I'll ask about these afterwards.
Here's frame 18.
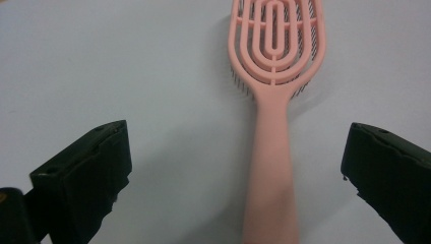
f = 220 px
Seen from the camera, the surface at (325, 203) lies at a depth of 15 cm.
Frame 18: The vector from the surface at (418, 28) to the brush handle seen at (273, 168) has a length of 21 cm.
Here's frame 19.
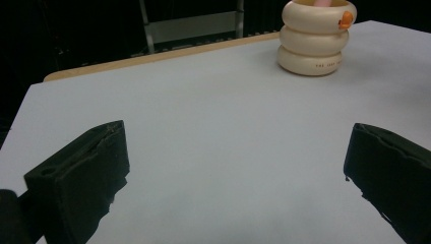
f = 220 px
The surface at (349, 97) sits 30 cm from the camera.
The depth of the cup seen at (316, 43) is 31 cm.
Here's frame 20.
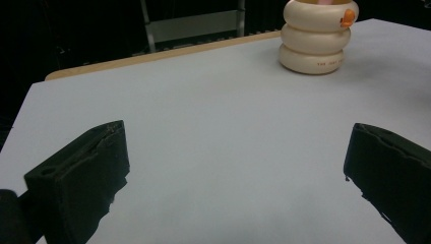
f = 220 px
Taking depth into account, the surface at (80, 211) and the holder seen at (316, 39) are 34 cm apart.
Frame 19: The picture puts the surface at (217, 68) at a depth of 38 cm.
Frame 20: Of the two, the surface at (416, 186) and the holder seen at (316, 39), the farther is the holder seen at (316, 39).
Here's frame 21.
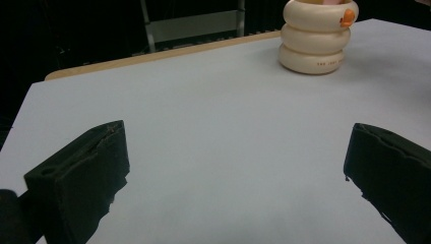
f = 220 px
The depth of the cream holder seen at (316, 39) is 31 cm.
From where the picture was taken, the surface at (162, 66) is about 39 cm away.
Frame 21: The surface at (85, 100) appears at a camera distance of 31 cm.
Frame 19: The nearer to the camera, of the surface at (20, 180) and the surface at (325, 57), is the surface at (20, 180).
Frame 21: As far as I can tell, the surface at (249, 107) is 28 cm from the camera.
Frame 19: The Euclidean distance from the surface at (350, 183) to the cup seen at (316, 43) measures 21 cm.
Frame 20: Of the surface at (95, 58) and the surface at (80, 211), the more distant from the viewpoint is the surface at (95, 58).
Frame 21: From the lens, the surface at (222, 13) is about 175 cm away.
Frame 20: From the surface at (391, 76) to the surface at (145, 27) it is 156 cm.
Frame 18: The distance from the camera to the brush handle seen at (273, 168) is 13 cm.
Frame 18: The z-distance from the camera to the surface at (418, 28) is 20 cm.
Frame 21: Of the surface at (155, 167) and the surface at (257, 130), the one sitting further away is the surface at (257, 130).
